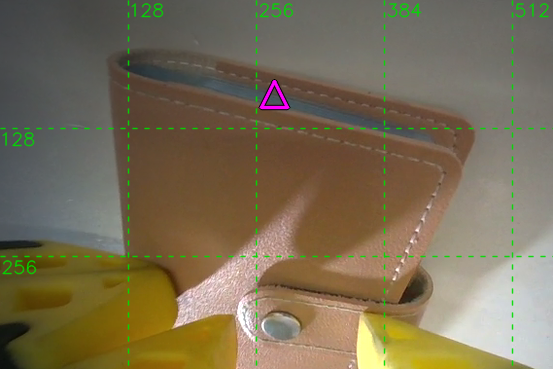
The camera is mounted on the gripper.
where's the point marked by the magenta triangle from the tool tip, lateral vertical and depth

0.2 inches left, then 2.1 inches up, then 0.7 inches forward

